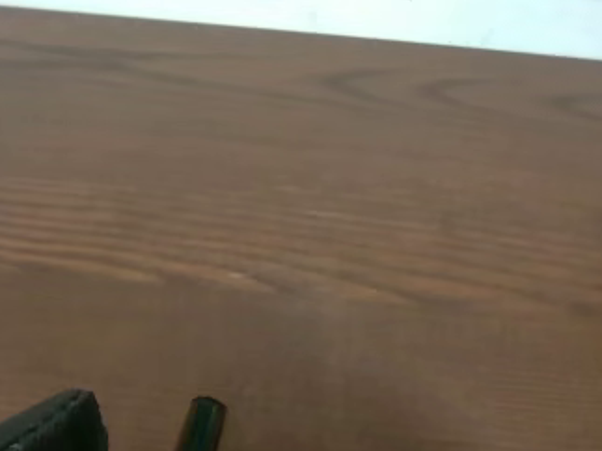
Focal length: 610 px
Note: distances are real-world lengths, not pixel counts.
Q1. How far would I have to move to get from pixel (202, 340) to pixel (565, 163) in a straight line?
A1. Roughly 288 mm

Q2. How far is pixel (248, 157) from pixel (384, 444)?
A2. Roughly 231 mm

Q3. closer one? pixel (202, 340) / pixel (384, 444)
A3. Pixel (384, 444)

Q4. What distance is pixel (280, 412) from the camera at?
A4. Roughly 275 mm

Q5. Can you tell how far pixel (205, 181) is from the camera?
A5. Roughly 408 mm

